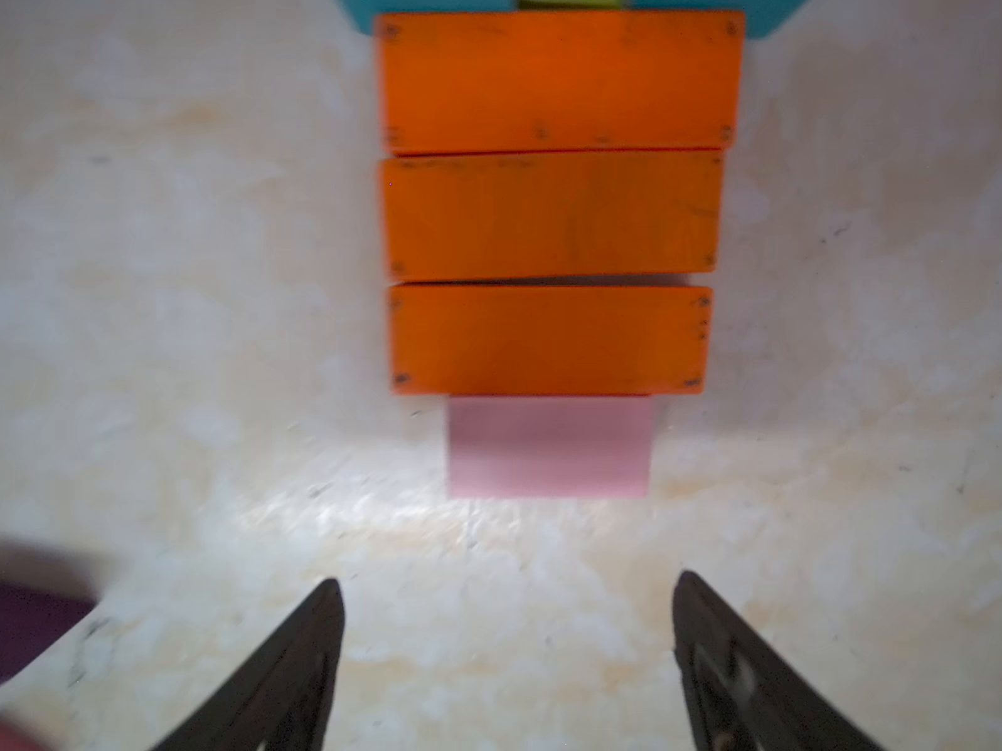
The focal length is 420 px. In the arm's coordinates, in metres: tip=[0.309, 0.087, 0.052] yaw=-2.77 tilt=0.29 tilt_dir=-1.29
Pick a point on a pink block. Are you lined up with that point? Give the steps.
Pink block: at (551, 447)
Going straight down, the gripper lands at: (495, 506)
Offset right in the picture ≈ 0.017 m
Offset up in the picture ≈ 0.024 m
Picture right, in the arm's axes = (cos(yaw), sin(yaw)) = (cos(-2.77), sin(-2.77)) = (-0.932, -0.363)
Picture up, in the arm's axes = (-sin(yaw), cos(yaw)) = (0.363, -0.932)
Move = offset right × picture right + offset up × picture up = 0.017 × (-0.932, -0.363) + 0.024 × (0.363, -0.932) = (-0.007, -0.029) m
Goal = tip + move = (0.309, 0.087) + (-0.007, -0.029) = (0.302, 0.058) m
Distance to move = √((-0.007)² + (-0.029)²) = 0.030 m
Lined up (within 0.02 m)? 0.030 ≥ 0.02, so no
